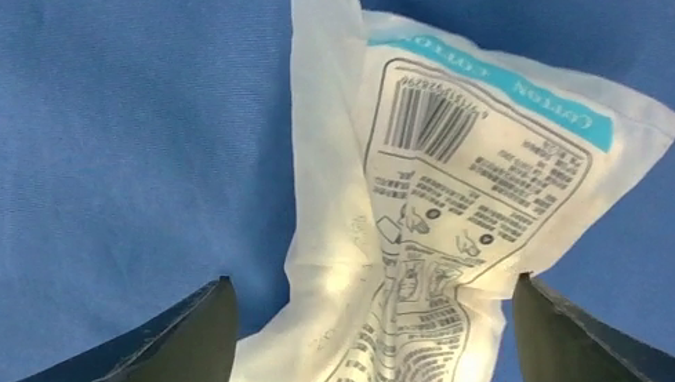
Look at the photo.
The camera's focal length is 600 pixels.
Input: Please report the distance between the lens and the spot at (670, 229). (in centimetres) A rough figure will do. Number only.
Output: 20
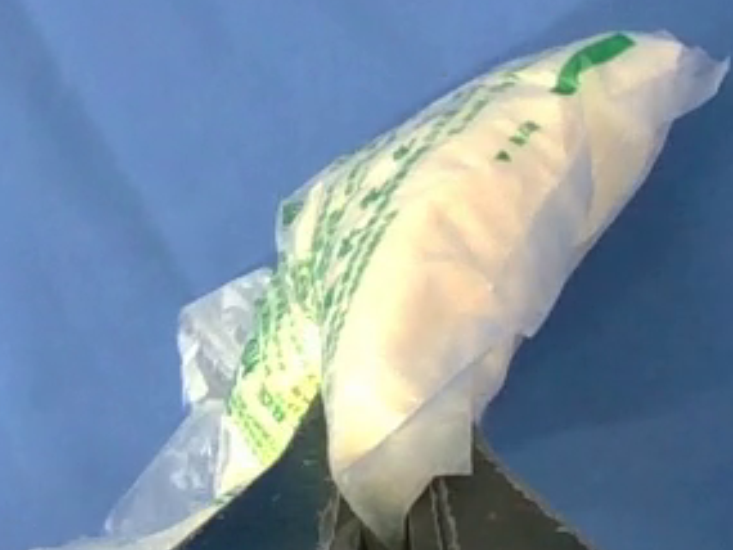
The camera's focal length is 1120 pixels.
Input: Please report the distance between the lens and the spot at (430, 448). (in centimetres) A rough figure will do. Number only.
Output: 11
